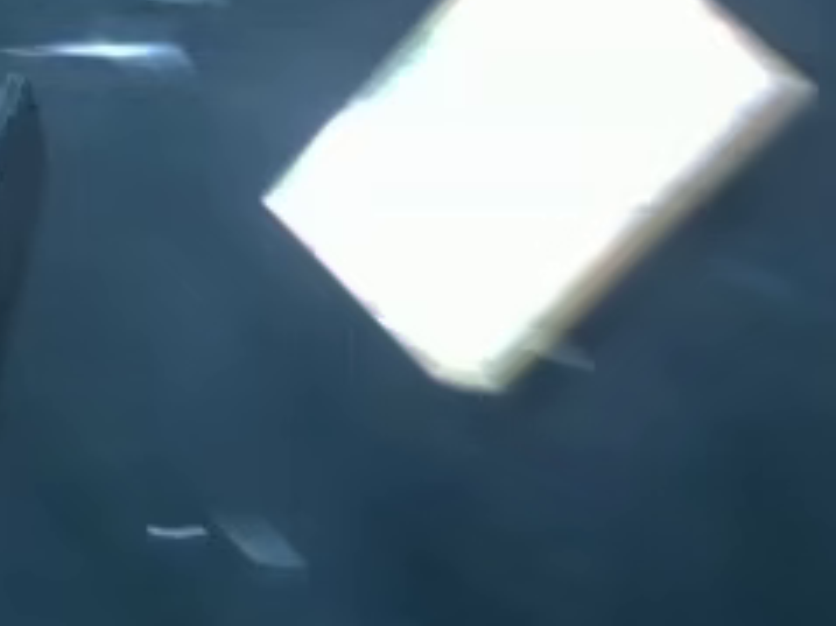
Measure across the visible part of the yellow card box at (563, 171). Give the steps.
Physical size ≈ 7.3 cm
Opposite edges: (421, 30), (642, 250)
Size in pixels = √((642 − 421)² + (250 − 30)²) = 312 px
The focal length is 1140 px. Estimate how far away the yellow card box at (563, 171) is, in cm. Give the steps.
Distance from the camera = focal length × physical size ÷ size in pixels = 1140 × 7.3 ÷ 312 = 26.7 cm
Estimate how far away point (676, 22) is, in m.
0.250
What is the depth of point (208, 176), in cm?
30.5
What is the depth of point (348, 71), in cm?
29.6
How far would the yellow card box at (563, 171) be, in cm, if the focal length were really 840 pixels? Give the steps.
Distance from the camera = focal length × physical size ÷ size in pixels = 840 × 7.3 ÷ 312 = 19.7 cm
